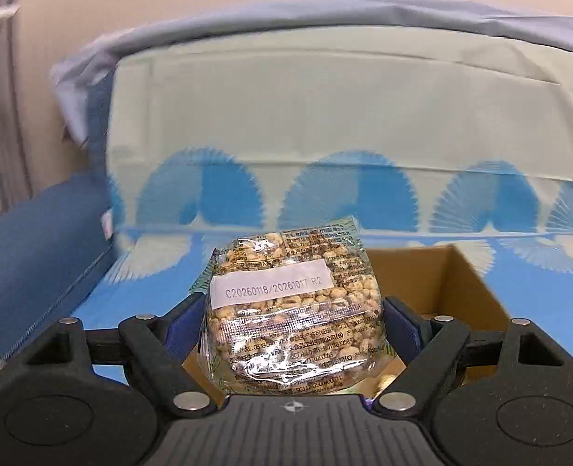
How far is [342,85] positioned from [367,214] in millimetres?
250

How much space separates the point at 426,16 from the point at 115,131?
684mm

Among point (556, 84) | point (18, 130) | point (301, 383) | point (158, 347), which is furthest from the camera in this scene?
point (18, 130)

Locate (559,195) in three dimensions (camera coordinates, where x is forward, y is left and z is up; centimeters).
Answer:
(61.0, -61.6, 7.7)

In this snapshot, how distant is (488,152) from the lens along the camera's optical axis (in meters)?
0.608

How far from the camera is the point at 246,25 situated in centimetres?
60.5

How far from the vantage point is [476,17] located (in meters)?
0.565

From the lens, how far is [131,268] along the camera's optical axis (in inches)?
24.82

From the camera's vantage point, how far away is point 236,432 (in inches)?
2.03

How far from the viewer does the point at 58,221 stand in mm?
515

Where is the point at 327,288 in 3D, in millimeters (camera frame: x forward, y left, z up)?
(130, -15, -21)

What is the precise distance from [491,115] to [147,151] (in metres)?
0.704

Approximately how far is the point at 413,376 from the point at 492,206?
705 millimetres

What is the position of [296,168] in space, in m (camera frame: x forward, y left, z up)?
(0.649, -0.018, 0.120)

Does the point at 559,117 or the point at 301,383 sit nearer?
the point at 301,383

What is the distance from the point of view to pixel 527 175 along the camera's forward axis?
610 mm

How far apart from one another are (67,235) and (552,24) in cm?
116.4

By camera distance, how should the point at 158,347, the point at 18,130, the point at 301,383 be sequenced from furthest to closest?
the point at 18,130
the point at 301,383
the point at 158,347

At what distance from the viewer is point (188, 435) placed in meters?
0.051

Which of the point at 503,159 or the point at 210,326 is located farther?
the point at 503,159

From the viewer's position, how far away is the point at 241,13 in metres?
0.599

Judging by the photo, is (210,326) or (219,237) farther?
(219,237)

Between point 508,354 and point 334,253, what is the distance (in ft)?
0.281
